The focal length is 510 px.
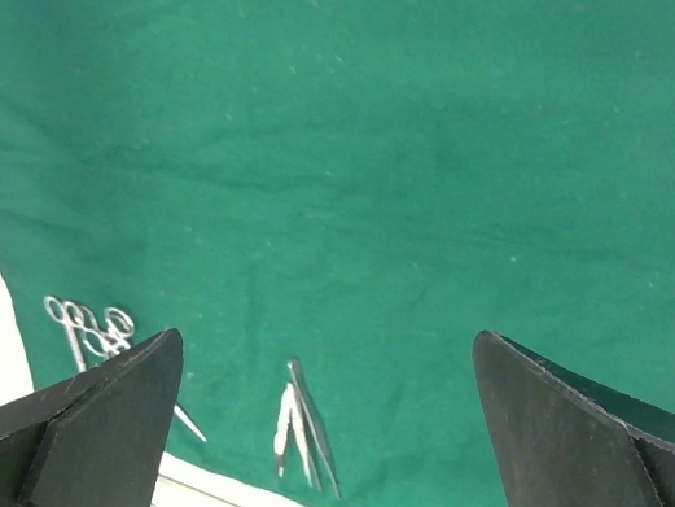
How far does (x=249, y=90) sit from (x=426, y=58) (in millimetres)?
113

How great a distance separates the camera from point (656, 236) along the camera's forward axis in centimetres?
26.8

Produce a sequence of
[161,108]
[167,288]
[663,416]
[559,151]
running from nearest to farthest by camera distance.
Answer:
[663,416]
[559,151]
[161,108]
[167,288]

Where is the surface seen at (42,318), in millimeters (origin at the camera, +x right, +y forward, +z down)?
(-303, 512, 66)

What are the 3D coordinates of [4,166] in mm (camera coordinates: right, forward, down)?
(-290, 441, -76)

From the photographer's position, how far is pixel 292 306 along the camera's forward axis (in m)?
0.380

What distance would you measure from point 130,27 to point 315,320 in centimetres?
23.6

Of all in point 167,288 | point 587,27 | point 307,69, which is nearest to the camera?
point 587,27

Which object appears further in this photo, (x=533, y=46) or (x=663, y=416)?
(x=533, y=46)

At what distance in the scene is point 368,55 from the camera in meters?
0.289

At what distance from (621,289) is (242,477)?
0.382 m

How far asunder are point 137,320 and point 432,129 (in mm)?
313

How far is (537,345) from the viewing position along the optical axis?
31.8cm

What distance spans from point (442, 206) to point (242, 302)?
6.97 inches

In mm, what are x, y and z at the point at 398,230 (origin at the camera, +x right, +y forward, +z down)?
(38, 324, -14)

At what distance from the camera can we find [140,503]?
11.4 cm

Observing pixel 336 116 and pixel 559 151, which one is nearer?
pixel 559 151

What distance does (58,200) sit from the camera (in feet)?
1.414

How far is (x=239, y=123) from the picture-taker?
0.337 m

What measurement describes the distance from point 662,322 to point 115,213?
390mm

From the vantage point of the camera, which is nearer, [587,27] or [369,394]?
[587,27]

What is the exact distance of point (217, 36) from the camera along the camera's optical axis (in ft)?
1.047

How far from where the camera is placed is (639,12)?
0.773ft
